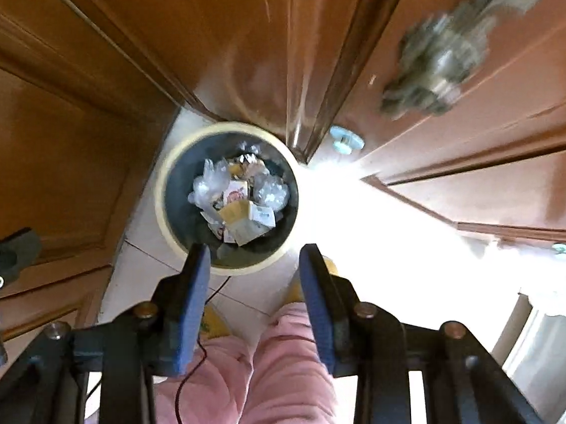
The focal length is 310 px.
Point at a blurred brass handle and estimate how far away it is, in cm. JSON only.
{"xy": [437, 66], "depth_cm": 10.9}
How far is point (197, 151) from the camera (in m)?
0.52
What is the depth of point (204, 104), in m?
0.55
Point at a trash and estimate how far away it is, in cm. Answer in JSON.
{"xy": [238, 197], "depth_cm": 60.8}
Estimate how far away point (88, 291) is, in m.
0.59
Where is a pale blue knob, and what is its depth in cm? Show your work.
Position in the image: (345, 142)
Edges: (328, 133), (360, 149)
Apparent size = √((360 − 328)² + (149 − 133)²) = 36 px
True size ≈ 3.5 cm
Distance from the camera = focal length × true size ÷ apparent size = 310 × 3.5 ÷ 36 = 30.1 cm
